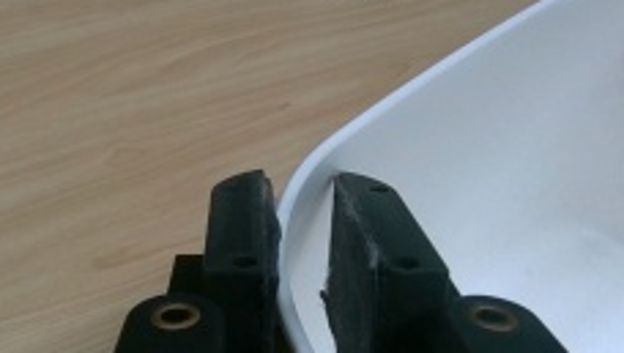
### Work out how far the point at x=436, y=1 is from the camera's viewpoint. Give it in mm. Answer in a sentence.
The point at x=436, y=1 has a depth from the camera of 472 millimetres.

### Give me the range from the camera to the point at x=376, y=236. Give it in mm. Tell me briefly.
The point at x=376, y=236 is at a depth of 84 millimetres.

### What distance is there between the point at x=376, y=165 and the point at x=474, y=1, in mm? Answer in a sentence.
The Euclidean distance from the point at x=376, y=165 to the point at x=474, y=1 measures 368 millimetres.

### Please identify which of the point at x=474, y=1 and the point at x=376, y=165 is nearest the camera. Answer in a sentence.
From the camera's viewpoint, the closer of the point at x=474, y=1 and the point at x=376, y=165 is the point at x=376, y=165.

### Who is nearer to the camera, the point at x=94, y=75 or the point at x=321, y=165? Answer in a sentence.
Looking at the point at x=94, y=75 and the point at x=321, y=165, the camera sits closer to the point at x=321, y=165.

